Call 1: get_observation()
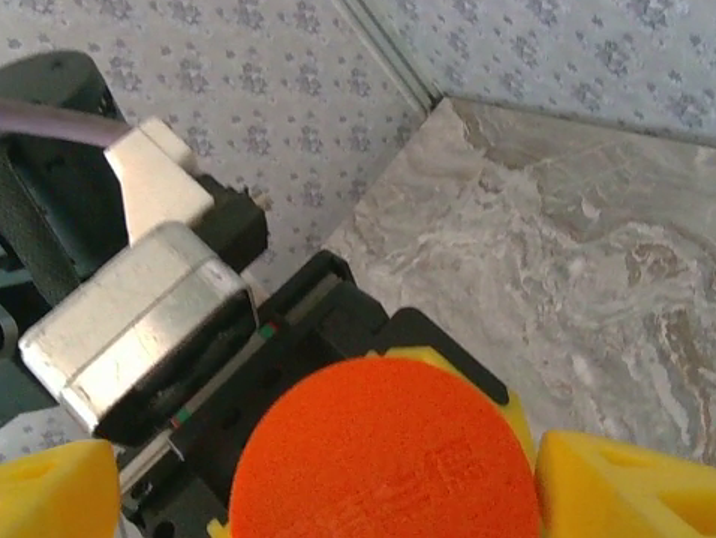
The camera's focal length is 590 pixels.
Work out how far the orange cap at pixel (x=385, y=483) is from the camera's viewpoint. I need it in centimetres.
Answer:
9.2 centimeters
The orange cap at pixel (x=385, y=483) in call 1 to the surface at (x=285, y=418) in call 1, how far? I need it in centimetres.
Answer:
1.9 centimeters
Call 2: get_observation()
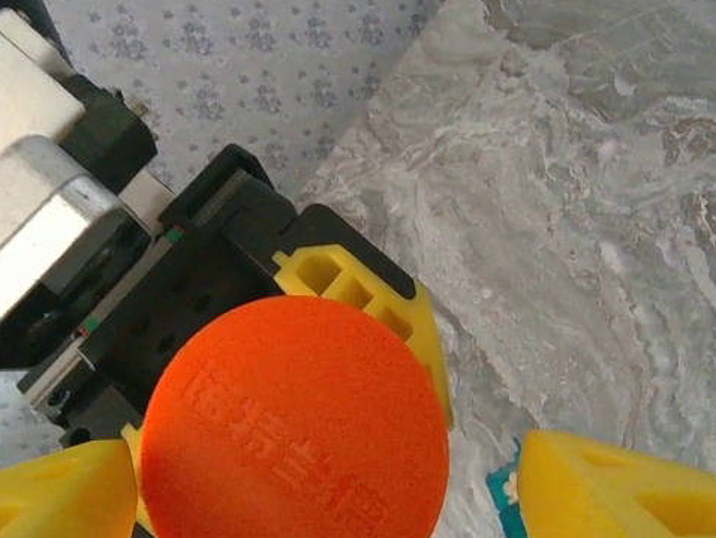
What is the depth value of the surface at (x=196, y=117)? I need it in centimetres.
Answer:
77.2 centimeters
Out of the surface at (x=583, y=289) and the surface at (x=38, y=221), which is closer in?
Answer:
the surface at (x=38, y=221)
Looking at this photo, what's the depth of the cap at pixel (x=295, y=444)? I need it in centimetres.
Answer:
8.9 centimeters
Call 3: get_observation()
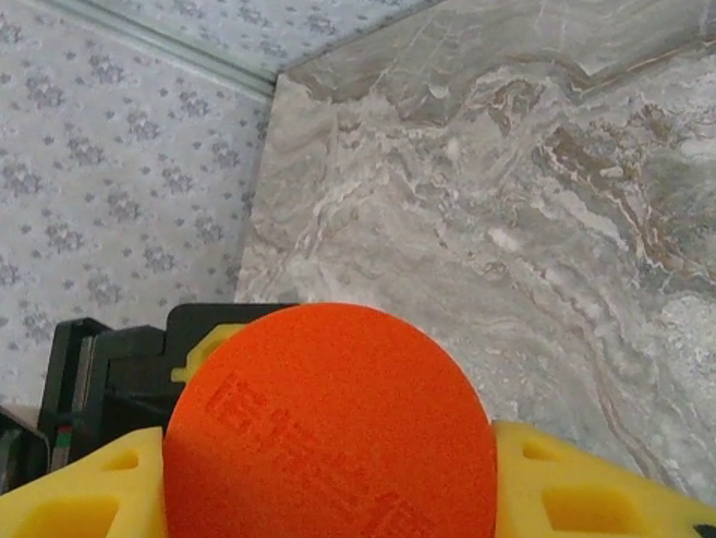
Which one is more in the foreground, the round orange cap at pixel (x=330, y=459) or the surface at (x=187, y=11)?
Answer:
the round orange cap at pixel (x=330, y=459)
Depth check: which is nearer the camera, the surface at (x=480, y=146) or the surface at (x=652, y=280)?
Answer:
the surface at (x=652, y=280)
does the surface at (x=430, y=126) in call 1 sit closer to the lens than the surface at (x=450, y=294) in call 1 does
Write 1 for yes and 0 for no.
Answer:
0
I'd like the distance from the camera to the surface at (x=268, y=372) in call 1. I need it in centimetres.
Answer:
16.9 centimeters
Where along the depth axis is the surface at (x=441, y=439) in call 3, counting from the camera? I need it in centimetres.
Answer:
7.9 centimeters
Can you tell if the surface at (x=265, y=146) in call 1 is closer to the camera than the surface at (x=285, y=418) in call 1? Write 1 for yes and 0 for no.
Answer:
0
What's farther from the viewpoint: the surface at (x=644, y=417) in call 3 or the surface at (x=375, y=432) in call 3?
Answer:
the surface at (x=644, y=417) in call 3
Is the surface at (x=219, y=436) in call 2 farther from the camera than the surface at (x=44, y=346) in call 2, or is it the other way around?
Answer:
the surface at (x=44, y=346) in call 2
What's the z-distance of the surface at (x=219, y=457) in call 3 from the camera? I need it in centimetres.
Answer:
7.8 centimeters
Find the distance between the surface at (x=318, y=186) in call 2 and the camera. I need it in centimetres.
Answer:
80.8 centimeters
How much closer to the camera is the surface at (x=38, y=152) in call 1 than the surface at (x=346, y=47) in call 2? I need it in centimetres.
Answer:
66.2 centimeters
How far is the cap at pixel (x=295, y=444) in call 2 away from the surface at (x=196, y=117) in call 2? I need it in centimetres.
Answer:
75.1 centimeters
